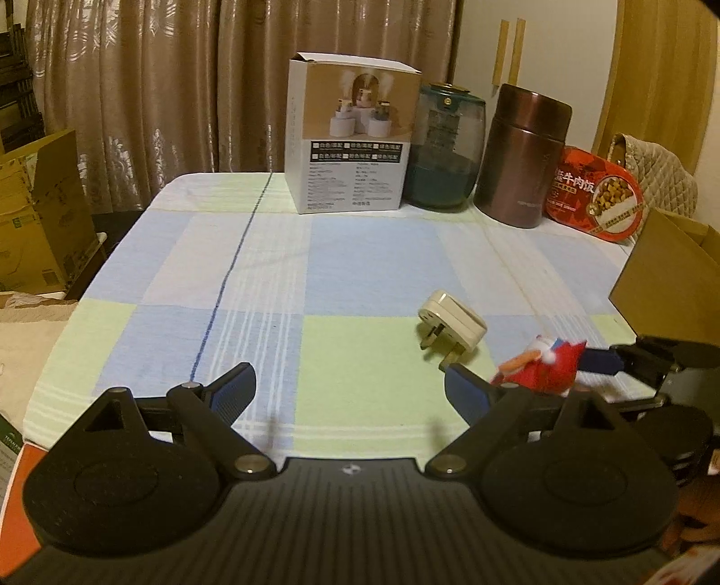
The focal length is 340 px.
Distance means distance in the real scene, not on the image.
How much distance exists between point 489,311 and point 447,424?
0.130 meters

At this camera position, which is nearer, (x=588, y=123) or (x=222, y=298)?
(x=222, y=298)

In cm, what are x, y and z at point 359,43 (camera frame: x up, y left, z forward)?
(88.8, -3.3, 99.6)

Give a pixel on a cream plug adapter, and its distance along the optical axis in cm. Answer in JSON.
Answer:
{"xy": [452, 326], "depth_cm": 21.9}

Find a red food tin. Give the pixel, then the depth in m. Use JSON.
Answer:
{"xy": [594, 198], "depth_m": 0.428}

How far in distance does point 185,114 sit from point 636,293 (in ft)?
4.704

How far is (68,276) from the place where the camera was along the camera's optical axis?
68.6cm

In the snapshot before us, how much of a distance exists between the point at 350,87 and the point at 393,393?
0.966 feet

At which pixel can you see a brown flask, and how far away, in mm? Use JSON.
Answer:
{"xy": [524, 158], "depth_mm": 377}

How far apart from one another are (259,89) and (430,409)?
1.224 m

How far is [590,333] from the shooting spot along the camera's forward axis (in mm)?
271

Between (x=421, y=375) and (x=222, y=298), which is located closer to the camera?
(x=421, y=375)

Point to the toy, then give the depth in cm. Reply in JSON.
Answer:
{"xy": [540, 367], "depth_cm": 18.4}

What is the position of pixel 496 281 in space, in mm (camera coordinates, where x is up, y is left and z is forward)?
(4, -150, 324)

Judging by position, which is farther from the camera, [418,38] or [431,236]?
[418,38]

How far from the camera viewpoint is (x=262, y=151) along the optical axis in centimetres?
119.9

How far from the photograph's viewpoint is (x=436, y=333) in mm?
229

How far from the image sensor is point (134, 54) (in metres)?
0.864

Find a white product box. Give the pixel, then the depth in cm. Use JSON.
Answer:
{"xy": [356, 135], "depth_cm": 34.5}

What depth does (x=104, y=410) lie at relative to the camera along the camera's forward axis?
0.069 metres

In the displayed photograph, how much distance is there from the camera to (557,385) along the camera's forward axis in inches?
7.22

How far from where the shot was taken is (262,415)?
191 millimetres

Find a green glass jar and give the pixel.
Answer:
(446,149)
